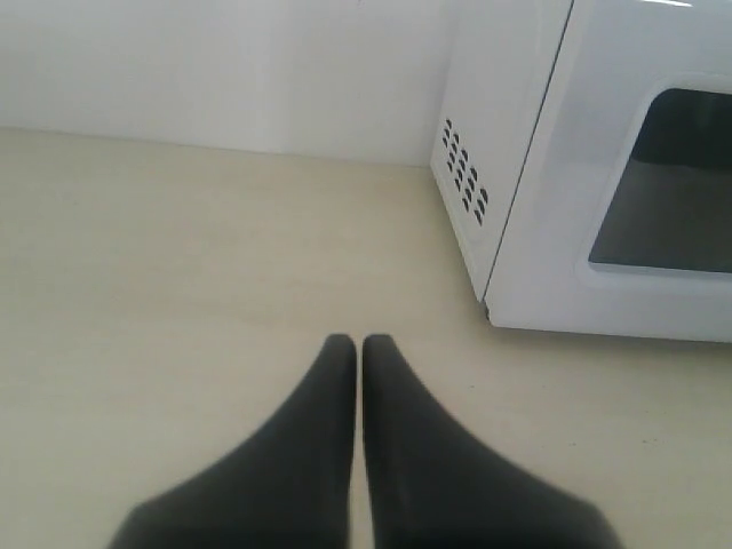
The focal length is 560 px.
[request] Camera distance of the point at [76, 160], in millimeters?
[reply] About 601 millimeters.
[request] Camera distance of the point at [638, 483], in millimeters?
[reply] About 333 millimeters.
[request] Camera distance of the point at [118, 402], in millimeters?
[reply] About 342 millimeters.
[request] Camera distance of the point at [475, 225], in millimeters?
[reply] About 472 millimeters.
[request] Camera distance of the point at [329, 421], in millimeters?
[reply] About 78 millimeters.
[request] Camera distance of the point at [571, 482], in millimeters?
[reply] About 325 millimeters.
